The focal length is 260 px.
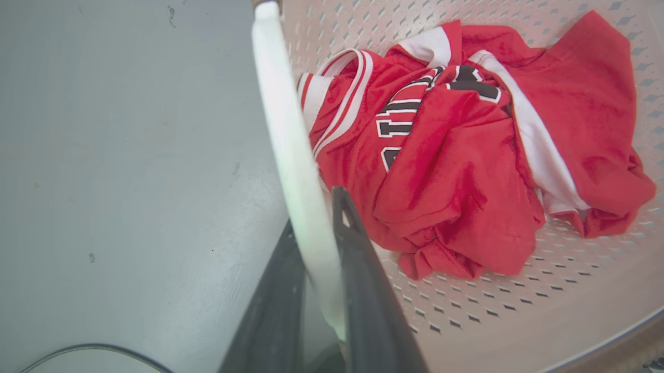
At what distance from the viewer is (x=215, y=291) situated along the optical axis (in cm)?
27.7

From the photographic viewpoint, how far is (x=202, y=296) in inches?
10.92

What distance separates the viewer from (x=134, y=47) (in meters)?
0.273

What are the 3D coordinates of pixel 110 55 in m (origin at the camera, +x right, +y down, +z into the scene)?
(-0.246, -0.137, 0.273)

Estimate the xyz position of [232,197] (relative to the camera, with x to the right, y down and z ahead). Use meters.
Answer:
(-0.107, 0.021, 0.277)

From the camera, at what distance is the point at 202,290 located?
0.277 m

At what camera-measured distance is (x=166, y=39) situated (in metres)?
0.269

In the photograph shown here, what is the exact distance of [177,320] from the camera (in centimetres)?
27.7

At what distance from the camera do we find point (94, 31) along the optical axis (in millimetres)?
273

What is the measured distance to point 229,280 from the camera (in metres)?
0.277

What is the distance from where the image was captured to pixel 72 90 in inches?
10.58

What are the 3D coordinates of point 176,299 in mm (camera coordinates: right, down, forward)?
(-170, 135, 276)
